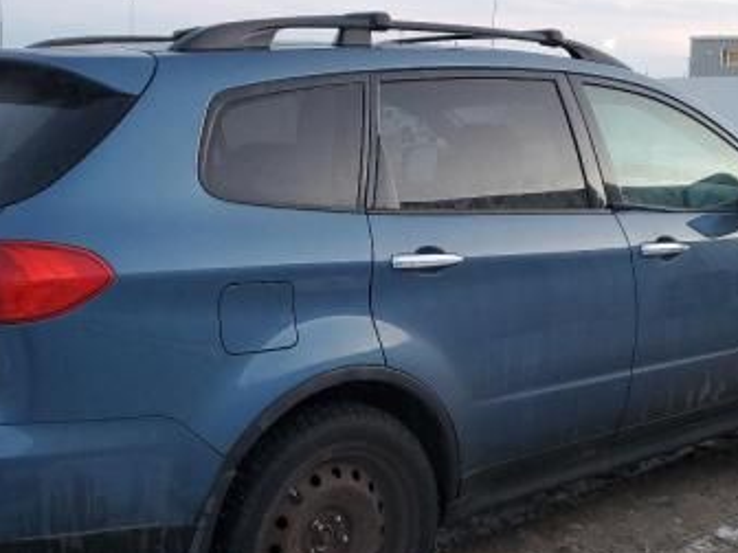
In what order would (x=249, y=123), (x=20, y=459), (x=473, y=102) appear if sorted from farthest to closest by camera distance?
(x=473, y=102) → (x=249, y=123) → (x=20, y=459)

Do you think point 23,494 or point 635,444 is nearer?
point 23,494

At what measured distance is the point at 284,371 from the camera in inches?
113

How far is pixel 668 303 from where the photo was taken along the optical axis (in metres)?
3.96

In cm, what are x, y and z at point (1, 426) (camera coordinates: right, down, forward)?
(-83, 34, 253)

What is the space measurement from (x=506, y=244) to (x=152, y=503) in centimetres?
136

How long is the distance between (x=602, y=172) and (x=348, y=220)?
1172 mm

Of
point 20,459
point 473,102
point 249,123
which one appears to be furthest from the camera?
point 473,102

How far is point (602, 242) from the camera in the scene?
3730mm

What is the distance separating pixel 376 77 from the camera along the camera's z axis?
3354 millimetres

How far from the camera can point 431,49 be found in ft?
11.9

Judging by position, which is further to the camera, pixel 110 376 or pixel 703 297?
pixel 703 297

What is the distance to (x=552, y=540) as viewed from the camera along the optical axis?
161 inches

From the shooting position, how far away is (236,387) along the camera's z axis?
278 cm

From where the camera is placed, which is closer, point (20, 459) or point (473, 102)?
point (20, 459)

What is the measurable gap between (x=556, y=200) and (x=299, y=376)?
4.08ft

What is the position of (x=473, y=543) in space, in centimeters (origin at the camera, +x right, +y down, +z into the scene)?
(38, 98, 407)

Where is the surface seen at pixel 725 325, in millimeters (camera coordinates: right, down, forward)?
(1336, 186, 4214)

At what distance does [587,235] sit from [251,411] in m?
1.43

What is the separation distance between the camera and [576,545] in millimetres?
4032

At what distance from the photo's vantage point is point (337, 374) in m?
2.96

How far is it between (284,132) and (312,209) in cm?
23

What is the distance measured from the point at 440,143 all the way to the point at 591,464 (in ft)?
4.18
